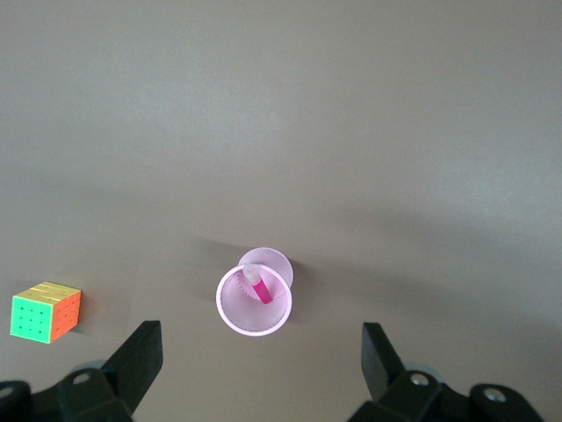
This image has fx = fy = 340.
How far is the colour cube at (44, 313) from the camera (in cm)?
47.9
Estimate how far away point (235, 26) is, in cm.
44.7
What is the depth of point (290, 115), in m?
0.458
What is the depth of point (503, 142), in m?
0.442
